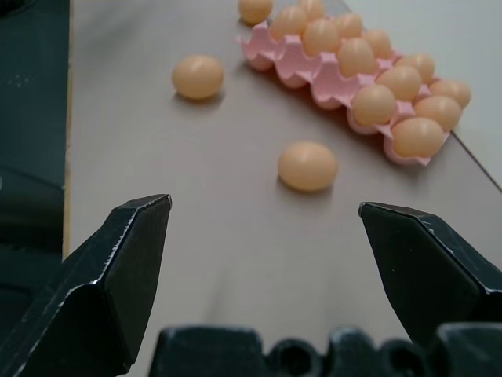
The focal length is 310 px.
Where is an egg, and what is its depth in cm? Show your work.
Pixel: (198, 75)
Edges: (172, 77), (223, 77)
Size in the image = 223 - 172 = 51 px
True size ≈ 4.6 cm
Distance from the camera = focal length × true size / size in the image = 310 × 4.6 / 51 = 28.0 cm
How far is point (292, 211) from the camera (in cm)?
23.9
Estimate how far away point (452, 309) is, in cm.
6.3
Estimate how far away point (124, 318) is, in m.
0.062
